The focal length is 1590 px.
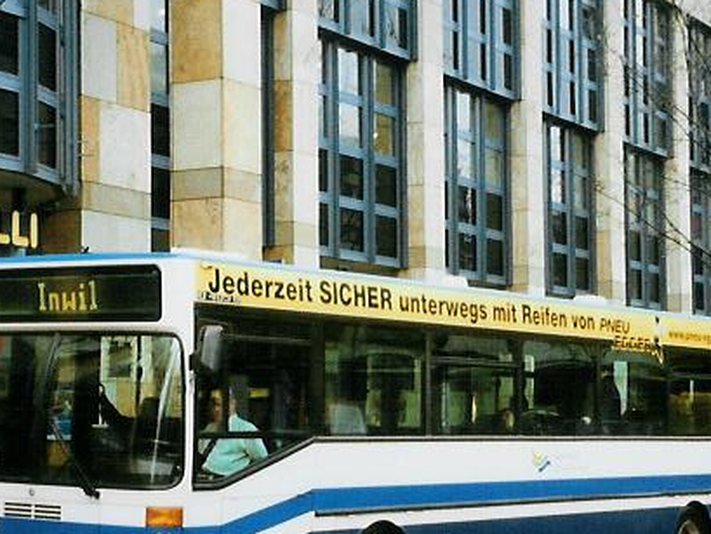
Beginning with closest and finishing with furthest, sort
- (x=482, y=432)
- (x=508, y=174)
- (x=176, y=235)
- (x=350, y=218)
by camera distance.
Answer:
(x=482, y=432), (x=176, y=235), (x=350, y=218), (x=508, y=174)

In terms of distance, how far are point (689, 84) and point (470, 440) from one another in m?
23.5

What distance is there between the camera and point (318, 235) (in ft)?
86.3

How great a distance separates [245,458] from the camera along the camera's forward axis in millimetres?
12014

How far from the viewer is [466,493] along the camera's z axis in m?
14.4

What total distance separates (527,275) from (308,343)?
780 inches

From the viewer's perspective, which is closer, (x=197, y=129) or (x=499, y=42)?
(x=197, y=129)

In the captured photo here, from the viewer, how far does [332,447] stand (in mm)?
12956

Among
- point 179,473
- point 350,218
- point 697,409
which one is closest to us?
point 179,473

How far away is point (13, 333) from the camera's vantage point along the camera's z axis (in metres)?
12.2

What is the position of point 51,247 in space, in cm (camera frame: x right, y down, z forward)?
(-389, -24, 2033)

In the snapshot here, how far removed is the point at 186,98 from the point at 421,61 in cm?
683

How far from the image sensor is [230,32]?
2290 cm

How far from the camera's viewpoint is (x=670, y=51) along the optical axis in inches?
1498

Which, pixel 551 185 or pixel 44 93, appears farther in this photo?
pixel 551 185

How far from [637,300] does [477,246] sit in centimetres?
819

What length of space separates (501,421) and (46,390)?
192 inches

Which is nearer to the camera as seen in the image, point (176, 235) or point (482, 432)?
point (482, 432)

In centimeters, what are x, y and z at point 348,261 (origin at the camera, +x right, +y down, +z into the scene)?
(-12, -9, 2762)

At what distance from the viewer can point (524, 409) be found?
15.3m

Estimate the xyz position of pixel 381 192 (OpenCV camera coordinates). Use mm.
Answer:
(460, -1323, 28312)

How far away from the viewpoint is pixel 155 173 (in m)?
23.6

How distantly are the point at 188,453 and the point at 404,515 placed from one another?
9.35ft
